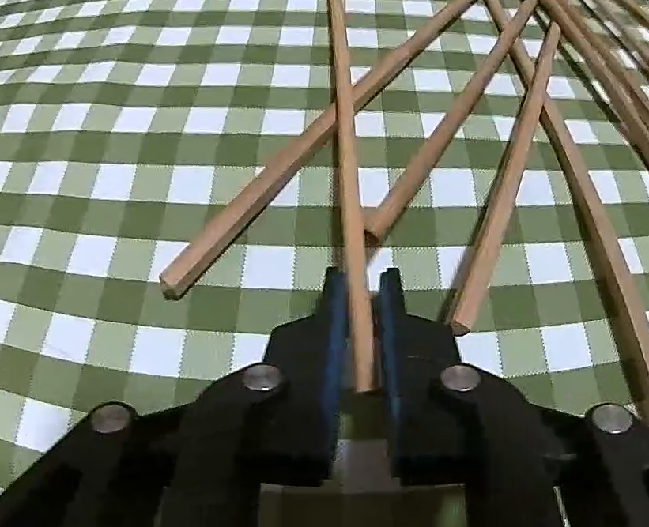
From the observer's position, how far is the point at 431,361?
0.291ft

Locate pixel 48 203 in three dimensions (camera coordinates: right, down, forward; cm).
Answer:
(-9.8, -1.7, 15.2)

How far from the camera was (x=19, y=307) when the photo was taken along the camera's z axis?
0.132 meters

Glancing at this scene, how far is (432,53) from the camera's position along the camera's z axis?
193 millimetres

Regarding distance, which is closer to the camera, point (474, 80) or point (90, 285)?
point (90, 285)

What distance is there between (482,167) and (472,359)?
6.9cm

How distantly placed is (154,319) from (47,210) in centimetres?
6.0

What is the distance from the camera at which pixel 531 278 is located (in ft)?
0.461

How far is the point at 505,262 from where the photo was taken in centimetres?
14.3

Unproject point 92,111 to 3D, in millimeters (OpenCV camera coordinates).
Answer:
(-94, -56, 172)

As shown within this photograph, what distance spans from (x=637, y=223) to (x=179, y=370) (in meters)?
0.157

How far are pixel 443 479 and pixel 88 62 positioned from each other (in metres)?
0.211

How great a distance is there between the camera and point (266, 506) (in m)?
0.108

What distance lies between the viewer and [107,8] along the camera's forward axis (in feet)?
0.697

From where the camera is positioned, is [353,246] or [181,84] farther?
[181,84]

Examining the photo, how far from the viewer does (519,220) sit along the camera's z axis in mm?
150

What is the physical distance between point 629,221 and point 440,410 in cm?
11.9

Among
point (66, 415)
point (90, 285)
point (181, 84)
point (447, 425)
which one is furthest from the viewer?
point (181, 84)

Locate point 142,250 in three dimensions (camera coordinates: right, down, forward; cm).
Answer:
(-5.6, -0.2, 14.5)

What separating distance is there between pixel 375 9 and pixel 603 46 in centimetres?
11.4

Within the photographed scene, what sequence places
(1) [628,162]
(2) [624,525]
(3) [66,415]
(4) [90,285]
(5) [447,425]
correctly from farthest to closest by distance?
(1) [628,162], (4) [90,285], (3) [66,415], (5) [447,425], (2) [624,525]

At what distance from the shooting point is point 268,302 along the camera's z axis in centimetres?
13.8

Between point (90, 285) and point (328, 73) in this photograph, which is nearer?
point (90, 285)
